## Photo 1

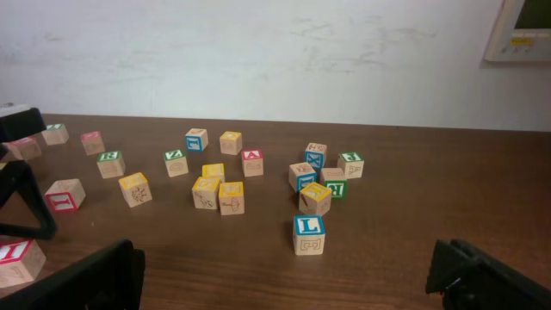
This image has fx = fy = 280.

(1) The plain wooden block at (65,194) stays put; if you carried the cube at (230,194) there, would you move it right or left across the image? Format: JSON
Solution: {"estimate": "left"}
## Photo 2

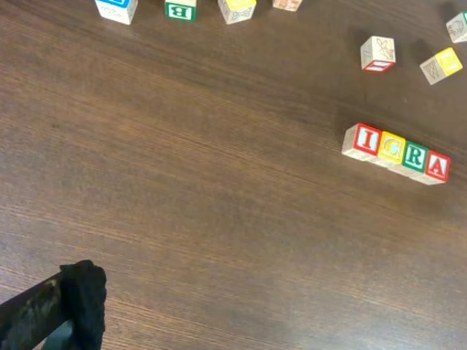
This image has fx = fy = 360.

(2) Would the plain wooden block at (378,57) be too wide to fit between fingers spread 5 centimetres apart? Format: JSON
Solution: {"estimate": false}
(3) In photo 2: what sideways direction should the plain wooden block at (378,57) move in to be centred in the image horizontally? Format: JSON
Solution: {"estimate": "left"}
